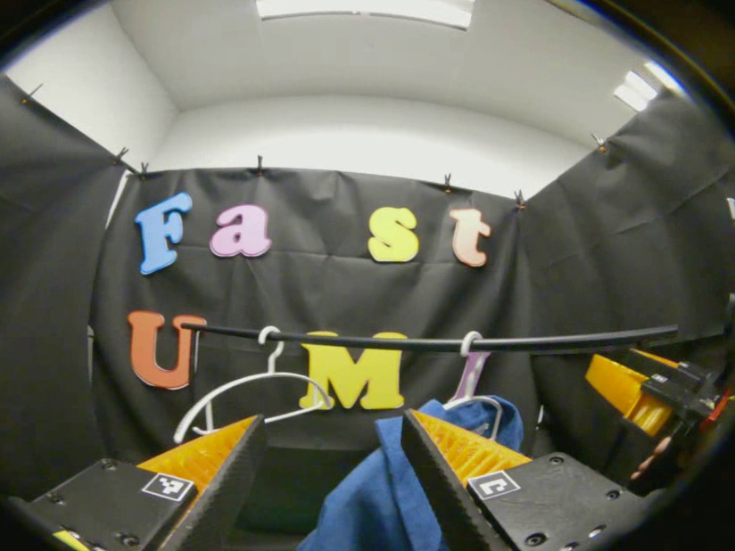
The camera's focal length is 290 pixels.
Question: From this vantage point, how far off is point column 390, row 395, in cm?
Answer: 73.9 cm

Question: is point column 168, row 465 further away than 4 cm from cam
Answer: yep

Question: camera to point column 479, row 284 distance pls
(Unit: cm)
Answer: 92.5 cm

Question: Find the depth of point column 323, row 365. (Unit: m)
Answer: 0.734 m

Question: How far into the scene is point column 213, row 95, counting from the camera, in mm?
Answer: 1638 mm

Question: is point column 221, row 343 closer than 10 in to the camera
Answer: nope

